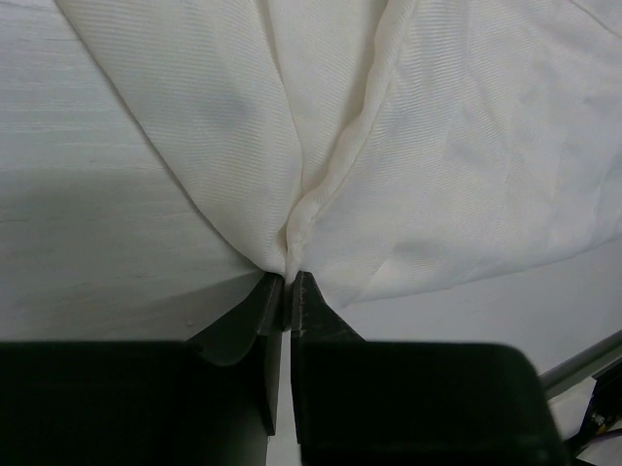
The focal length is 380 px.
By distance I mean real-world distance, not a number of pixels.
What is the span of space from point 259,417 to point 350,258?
88 mm

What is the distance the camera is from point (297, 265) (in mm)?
142

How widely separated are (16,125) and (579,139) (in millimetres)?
261

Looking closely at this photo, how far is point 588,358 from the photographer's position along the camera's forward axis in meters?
0.365

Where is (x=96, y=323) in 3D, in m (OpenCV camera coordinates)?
(-0.066, 0.028, 0.120)

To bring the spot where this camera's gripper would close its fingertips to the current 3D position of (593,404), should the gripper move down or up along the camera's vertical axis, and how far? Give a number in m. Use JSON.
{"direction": "down", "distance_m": 0.159}

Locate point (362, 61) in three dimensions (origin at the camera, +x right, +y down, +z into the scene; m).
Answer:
(0.021, -0.061, 0.133)

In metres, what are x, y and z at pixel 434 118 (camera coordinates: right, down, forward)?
(0.053, -0.048, 0.154)

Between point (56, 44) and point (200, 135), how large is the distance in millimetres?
41

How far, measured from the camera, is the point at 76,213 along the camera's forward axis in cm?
10.8

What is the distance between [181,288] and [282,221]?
0.137 feet

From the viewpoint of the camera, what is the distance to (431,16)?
0.446ft

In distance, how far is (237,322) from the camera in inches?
3.58

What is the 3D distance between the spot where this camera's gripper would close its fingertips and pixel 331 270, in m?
0.017

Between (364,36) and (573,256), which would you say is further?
(573,256)

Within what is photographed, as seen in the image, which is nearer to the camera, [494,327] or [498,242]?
[498,242]

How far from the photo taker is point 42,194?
0.335 feet

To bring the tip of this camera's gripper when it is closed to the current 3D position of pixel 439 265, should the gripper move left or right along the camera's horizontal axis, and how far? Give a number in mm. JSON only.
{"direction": "right", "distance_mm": 71}

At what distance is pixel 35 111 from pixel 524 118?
0.200 m

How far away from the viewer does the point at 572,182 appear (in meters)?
0.226

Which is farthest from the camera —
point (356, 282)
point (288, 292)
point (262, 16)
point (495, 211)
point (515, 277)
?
point (515, 277)

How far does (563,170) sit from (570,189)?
19 mm

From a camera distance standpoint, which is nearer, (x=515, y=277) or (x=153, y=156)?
(x=153, y=156)

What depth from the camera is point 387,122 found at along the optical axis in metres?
0.142

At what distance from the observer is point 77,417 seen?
30 millimetres

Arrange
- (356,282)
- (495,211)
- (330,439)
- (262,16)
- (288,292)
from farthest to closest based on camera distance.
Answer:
(495,211) > (356,282) > (288,292) > (262,16) > (330,439)

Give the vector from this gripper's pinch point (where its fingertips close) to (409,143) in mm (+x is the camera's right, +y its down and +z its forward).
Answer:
(48, -54, 2)
